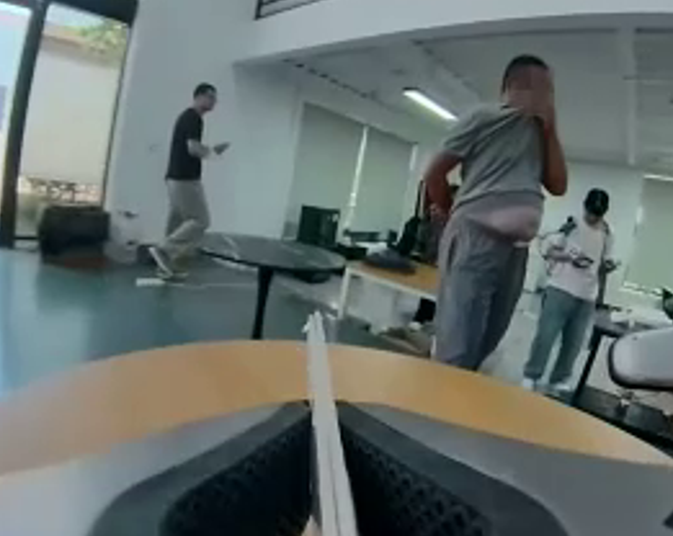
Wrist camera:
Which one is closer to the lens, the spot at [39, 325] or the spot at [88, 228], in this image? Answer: The spot at [39, 325]
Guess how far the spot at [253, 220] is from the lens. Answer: 4.58 m
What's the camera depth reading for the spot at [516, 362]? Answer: 3.38 m
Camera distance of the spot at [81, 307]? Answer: 2.28 m
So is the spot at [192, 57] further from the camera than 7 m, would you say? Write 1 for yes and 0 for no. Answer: 0
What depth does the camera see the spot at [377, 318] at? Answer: 3.79 m
